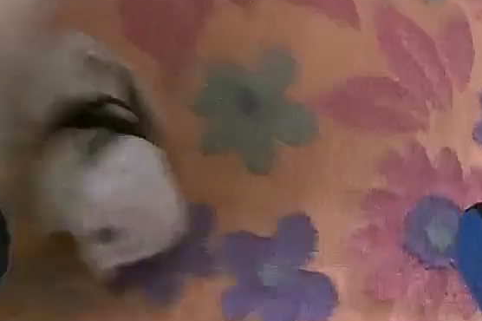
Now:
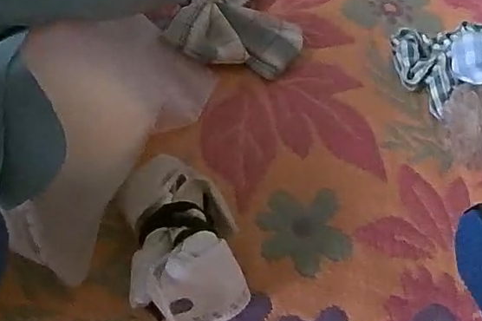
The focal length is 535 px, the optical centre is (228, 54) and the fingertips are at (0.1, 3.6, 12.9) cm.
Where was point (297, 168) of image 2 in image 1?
[240, 25]
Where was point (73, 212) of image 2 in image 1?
out of view
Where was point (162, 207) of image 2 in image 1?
[69, 102]
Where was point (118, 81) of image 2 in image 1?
out of view
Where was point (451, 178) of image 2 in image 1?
[445, 11]
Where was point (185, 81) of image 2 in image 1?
out of view
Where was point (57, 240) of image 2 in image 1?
out of view
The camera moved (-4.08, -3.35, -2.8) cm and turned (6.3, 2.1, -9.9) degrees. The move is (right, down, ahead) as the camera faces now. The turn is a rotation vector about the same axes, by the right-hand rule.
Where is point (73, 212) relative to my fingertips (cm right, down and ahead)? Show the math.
Same point in image 1: out of view, so can't triangulate
Estimated depth ≈ 14.7 cm
Right of the camera ≈ -4.5 cm
Down from the camera ≈ 4.6 cm
From the fingertips = (right, down, depth) - fingertips = (-4.5, 4.6, 14.7) - (0.1, 3.6, 12.9) = (-4.6, 1.0, 1.8) cm
Between the fingers? maybe
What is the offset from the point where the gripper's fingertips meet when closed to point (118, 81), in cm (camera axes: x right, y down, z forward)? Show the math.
Same point in image 1: out of view, so can't triangulate
Estimated depth ≈ 17.7 cm
Right of the camera = (x - centre x) × depth / focal length = (118 - 228) × 17.7 / 535 = -3.6 cm
Down from the camera = (y - centre y) × depth / focal length = (81 - 54) × 17.7 / 535 = 0.9 cm
From the fingertips = (right, down, depth) - fingertips = (-3.6, 0.9, 17.7) - (0.1, 3.6, 12.9) = (-3.7, -2.7, 4.8) cm
Between the fingers? no
